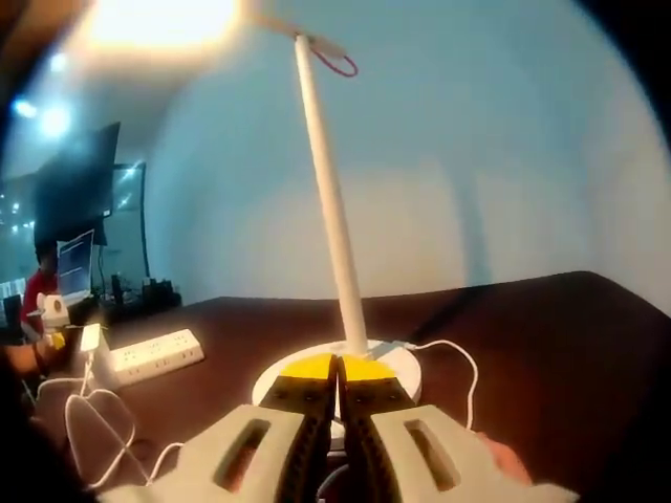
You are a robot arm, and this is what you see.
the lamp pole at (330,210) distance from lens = 18 cm
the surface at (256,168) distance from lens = 65 cm
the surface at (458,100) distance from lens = 33 cm
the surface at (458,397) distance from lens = 12 cm
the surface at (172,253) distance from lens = 123 cm
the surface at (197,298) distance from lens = 105 cm
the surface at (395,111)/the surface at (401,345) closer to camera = the surface at (401,345)
